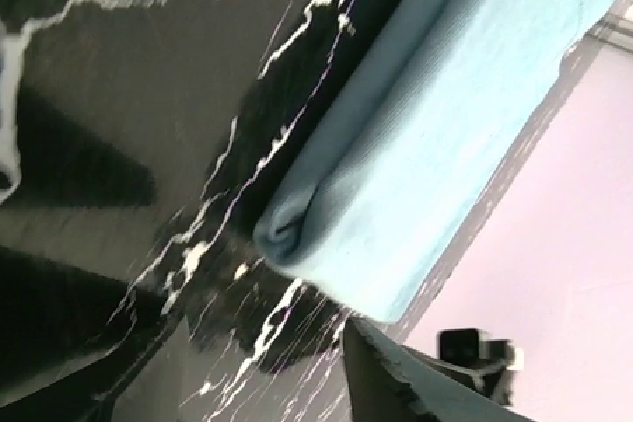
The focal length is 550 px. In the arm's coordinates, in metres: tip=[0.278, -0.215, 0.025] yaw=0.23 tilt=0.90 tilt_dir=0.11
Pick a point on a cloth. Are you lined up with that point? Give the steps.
Cloth: at (408, 146)
Spot straight below the gripper: (203, 291)
Error right in the picture ≈ 0.073 m
Error up in the picture ≈ 0.016 m
Picture right, in the arm's axes = (cos(yaw), sin(yaw)) = (cos(0.23), sin(0.23)) = (0.974, 0.228)
Picture up, in the arm's axes = (-sin(yaw), cos(yaw)) = (-0.228, 0.974)
Move = error right × picture right + error up × picture up = 0.073 × (0.974, 0.228) + 0.016 × (-0.228, 0.974) = (0.067, 0.032) m
Goal = tip + move = (0.278, -0.215) + (0.067, 0.032) = (0.345, -0.183) m
Distance to move = √(0.067² + 0.032²) = 0.074 m
Lined up (within 0.02 m)? 0.074 ≥ 0.02, so no
